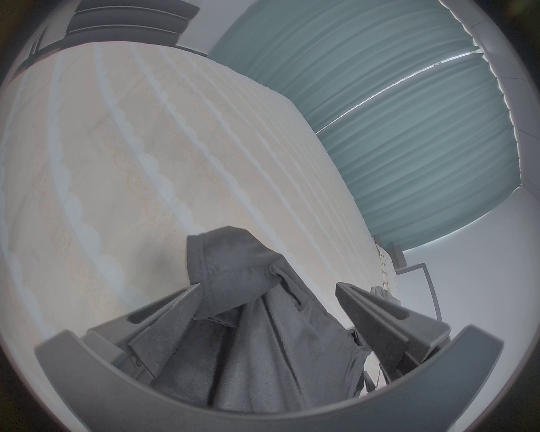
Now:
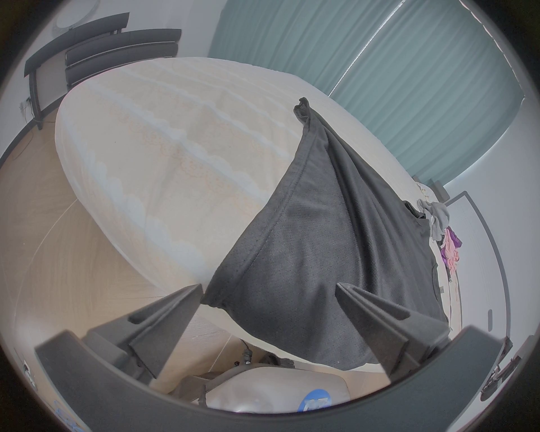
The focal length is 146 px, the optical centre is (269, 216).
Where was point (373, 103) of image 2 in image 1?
[360, 155]
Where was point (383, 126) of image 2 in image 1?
[361, 181]
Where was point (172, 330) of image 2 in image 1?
on the gripper
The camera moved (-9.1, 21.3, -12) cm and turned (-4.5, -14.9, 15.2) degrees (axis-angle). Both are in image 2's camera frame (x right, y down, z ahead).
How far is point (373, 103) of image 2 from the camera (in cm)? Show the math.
Same point in image 1: (360, 155)
Lens distortion: too large to triangulate
Estimated depth ≈ 100.0 cm
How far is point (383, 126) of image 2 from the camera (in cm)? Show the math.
Same point in image 1: (361, 181)
Lens distortion: too large to triangulate
Estimated depth ≈ 109.7 cm
